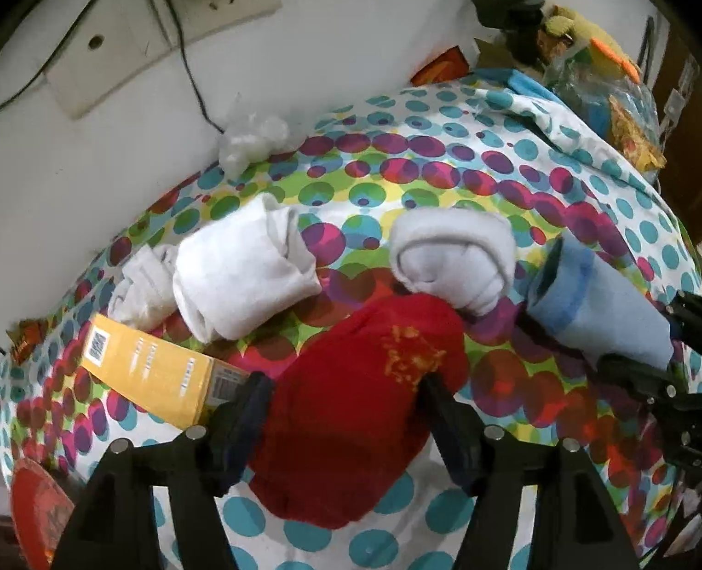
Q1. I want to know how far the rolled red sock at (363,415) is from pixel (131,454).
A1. About 3.1 inches, straight-line.

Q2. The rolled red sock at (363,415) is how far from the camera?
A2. 3.5 inches from the camera.

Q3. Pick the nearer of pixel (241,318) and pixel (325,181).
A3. Pixel (241,318) is closest.

